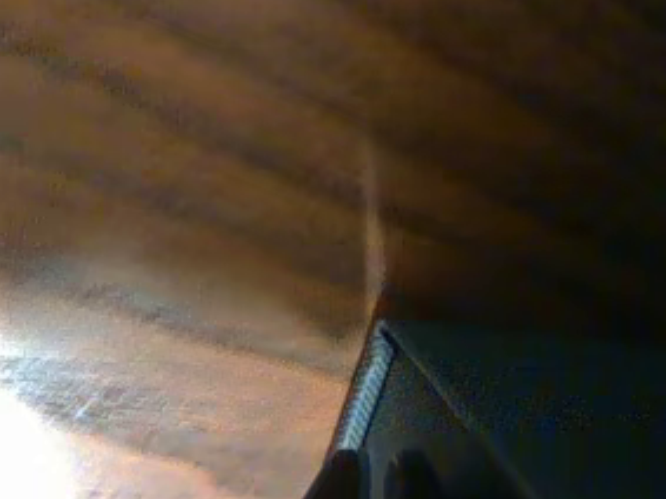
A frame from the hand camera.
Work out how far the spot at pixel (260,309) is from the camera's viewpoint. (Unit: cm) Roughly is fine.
11 cm

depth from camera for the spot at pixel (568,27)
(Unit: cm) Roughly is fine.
10 cm

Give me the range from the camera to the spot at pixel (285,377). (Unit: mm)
111 mm

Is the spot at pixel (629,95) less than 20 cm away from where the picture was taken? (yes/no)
yes

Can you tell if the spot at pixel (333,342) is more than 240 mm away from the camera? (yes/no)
no

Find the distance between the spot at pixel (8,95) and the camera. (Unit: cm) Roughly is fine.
8 cm

